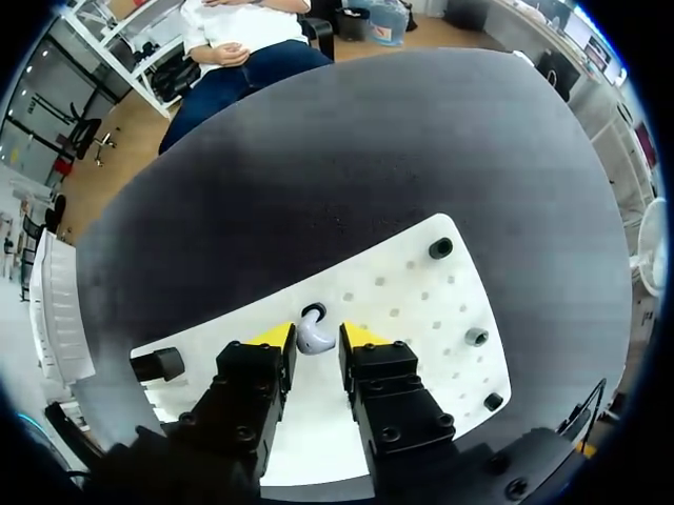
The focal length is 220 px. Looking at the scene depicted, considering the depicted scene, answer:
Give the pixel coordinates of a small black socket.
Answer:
[313, 312]

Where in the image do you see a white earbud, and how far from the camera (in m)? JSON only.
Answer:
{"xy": [313, 338], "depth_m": 0.085}

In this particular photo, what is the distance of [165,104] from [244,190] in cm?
179.2

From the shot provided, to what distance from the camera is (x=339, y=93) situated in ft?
0.529

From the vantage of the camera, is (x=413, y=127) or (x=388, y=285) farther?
(x=413, y=127)

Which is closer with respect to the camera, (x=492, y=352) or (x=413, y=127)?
(x=492, y=352)

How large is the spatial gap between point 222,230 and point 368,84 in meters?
0.175

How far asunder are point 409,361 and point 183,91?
2.940ft

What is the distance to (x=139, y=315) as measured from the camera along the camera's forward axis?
14.9 cm

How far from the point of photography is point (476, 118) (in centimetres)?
14.1

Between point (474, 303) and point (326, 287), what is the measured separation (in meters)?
0.093

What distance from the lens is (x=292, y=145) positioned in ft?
0.510

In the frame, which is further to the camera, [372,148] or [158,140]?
[158,140]

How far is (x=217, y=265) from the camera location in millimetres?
145

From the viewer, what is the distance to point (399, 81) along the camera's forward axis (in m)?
0.157

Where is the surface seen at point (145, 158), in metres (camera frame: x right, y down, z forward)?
(-1.383, -0.672, 1.208)

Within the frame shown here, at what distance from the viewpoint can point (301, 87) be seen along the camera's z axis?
6.63 inches

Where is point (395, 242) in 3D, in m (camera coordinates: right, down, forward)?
(0.041, -0.002, 0.126)

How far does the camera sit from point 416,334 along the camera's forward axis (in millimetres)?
114
